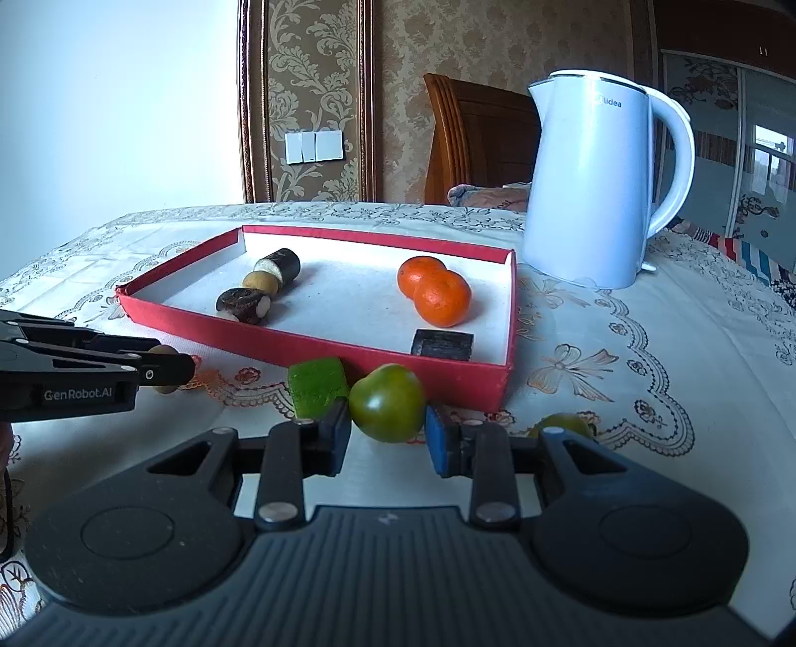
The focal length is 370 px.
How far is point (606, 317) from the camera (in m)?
0.30
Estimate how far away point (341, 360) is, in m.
0.20
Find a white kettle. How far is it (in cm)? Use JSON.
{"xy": [590, 223], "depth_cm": 34.1}
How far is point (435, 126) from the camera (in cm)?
116.0
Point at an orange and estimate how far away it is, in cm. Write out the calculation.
Position in the image: (413, 270)
Endpoints: (399, 288), (433, 257)
Size in the image = √((433 − 399)² + (288 − 257)²) = 46 px
Real size ≈ 4.0 cm
Depth = focal length × real size ÷ size in the image = 370 × 4.0 ÷ 46 = 32.2 cm
